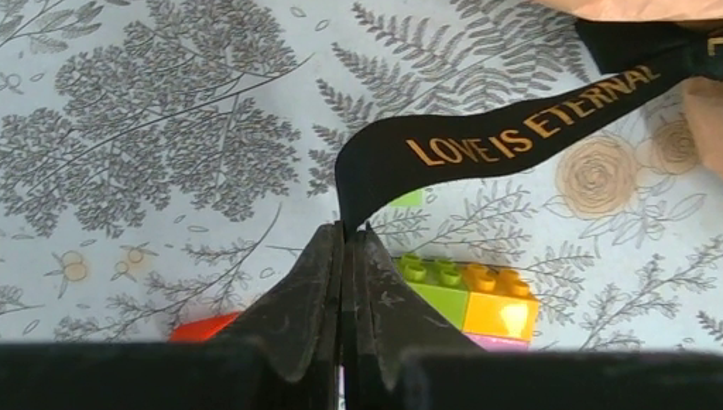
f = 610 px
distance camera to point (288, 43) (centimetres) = 27.1
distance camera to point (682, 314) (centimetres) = 30.9
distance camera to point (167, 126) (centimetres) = 27.7
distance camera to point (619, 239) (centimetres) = 29.8
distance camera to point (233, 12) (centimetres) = 26.6
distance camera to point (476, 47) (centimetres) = 27.4
